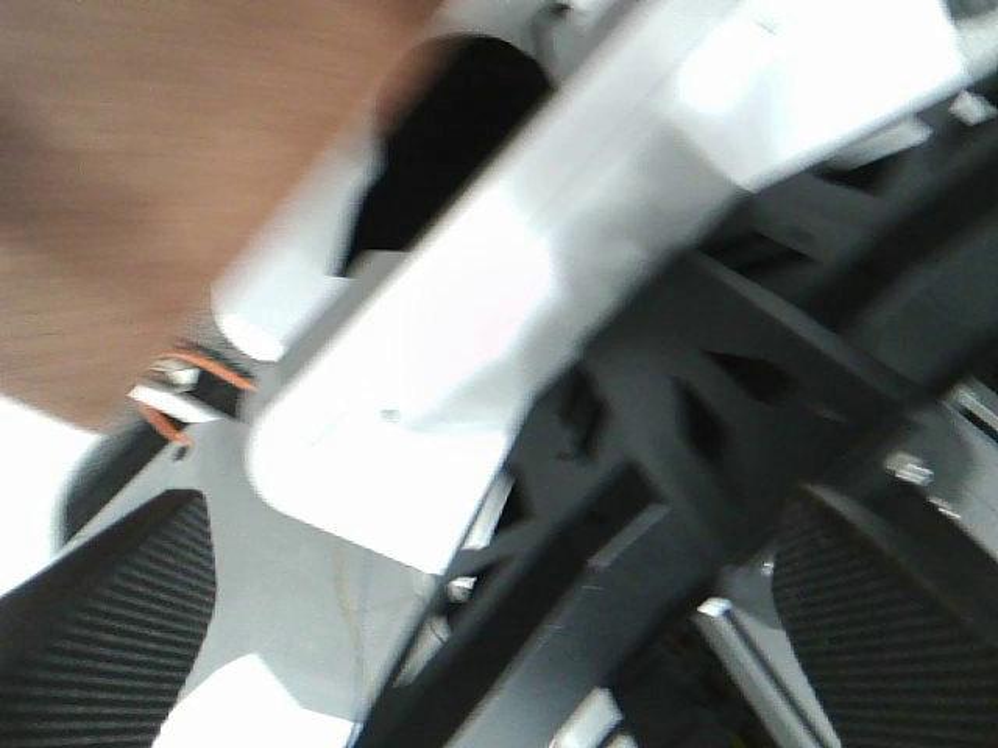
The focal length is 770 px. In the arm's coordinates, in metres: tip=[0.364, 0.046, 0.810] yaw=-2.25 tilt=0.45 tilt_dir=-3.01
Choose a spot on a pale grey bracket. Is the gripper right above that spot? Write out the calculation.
Pale grey bracket: pixel (467, 312)
Where the gripper would land: (269, 15)
Offset right in the picture: about 0.084 m
Offset up in the picture: about -0.163 m
Picture right, in the arm's axes = (cos(yaw), sin(yaw)) = (cos(-2.25), sin(-2.25)) = (-0.628, -0.778)
Picture up, in the arm's axes = (-sin(yaw), cos(yaw)) = (0.778, -0.628)
Move = offset right * picture right + offset up * picture up = 0.084 * (-0.628, -0.778) + (-0.163) * (0.778, -0.628) = (-0.180, 0.037) m
New position = tip + move = (0.364, 0.046) + (-0.180, 0.037) = (0.184, 0.083) m
Length of the move = sqrt((-0.180)^2 + 0.037^2) = 0.184 m
Lined up (within 0.02 m)? 0.184 >= 0.02, so no
